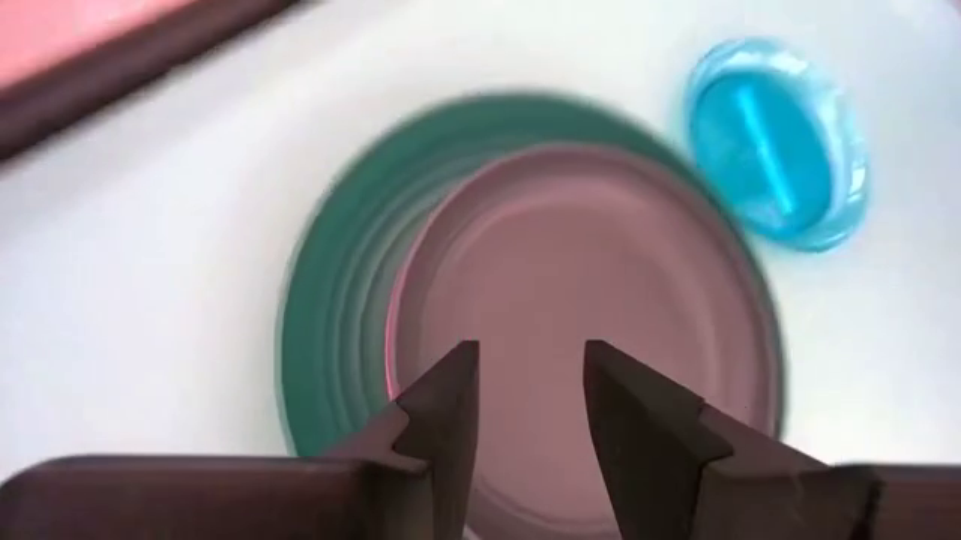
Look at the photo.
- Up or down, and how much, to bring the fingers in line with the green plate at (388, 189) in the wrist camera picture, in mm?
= 19 up
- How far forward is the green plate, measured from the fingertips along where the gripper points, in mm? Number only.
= 111
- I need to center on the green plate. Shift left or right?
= left
